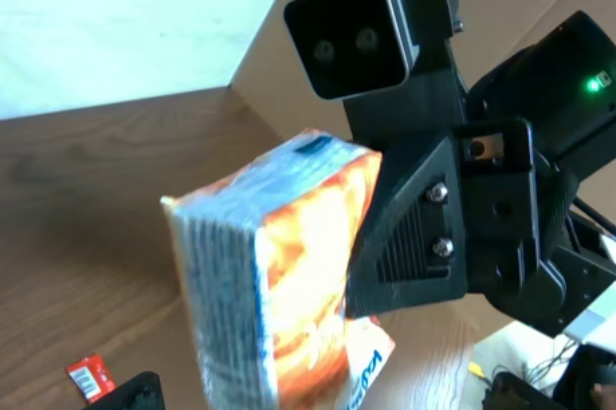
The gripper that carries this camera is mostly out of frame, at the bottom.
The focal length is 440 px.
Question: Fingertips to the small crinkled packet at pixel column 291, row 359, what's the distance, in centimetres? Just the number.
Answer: 1.2

